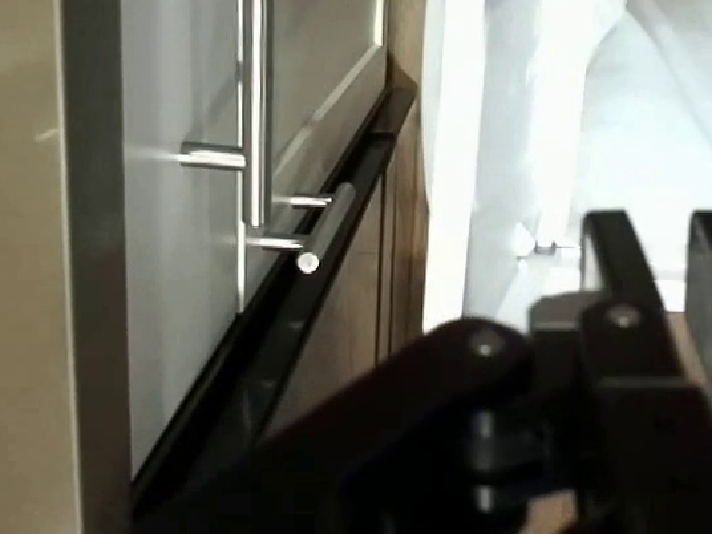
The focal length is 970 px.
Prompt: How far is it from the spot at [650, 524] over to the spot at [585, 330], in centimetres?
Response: About 4.5 centimetres.

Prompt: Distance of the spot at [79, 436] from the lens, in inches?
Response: Roughly 11.8 inches.

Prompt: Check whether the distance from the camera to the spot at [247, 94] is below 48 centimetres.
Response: Yep

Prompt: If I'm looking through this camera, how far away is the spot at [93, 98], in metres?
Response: 0.275 metres, roughly.

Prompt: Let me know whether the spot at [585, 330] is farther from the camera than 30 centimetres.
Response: Nope

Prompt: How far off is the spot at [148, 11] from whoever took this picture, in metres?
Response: Looks like 0.335 metres.

